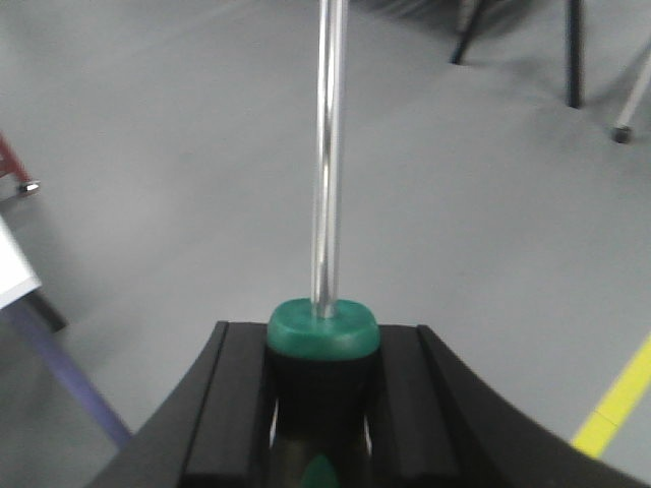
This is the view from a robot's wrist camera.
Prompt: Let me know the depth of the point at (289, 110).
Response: 2.06 m

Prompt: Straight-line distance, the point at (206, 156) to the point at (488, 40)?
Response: 1.37 m

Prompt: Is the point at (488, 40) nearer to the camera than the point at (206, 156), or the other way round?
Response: the point at (206, 156)

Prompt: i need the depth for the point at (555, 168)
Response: 1.73 m

